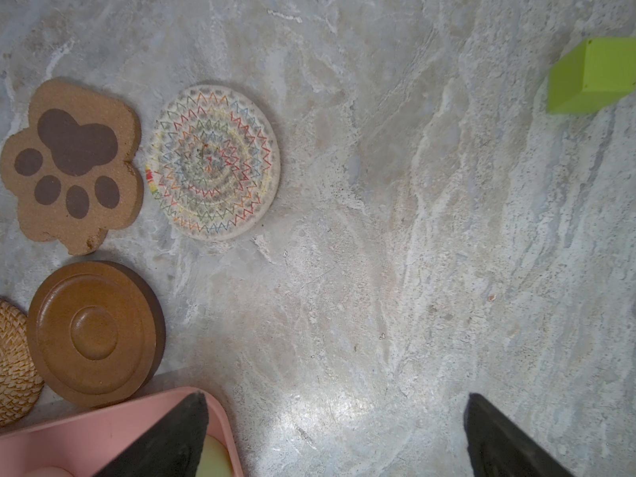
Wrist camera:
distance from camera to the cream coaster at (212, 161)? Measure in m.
0.216 m
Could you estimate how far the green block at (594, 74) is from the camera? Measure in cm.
15.9 cm
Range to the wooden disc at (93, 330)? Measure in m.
0.229 m
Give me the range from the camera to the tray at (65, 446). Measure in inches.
9.1 in
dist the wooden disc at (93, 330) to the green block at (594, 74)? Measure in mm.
397 mm
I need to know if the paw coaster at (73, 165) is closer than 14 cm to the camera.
no
